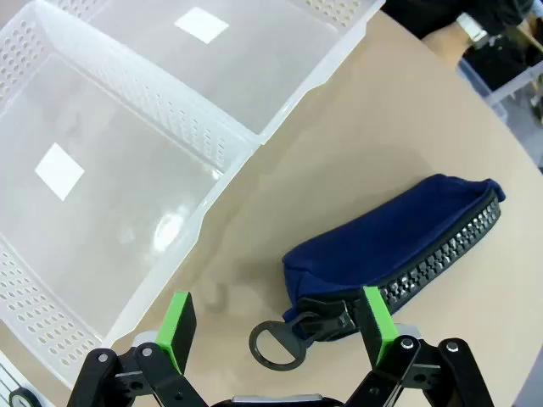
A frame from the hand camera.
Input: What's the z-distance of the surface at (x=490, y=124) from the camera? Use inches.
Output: about 13.0 in
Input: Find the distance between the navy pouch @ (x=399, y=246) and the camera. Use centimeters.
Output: about 20.5 cm
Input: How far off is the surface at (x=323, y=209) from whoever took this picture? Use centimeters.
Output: about 27.5 cm
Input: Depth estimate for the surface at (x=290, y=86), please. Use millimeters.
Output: about 285 mm
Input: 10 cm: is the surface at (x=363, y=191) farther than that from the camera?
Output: yep
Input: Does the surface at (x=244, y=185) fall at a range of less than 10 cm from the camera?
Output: nope
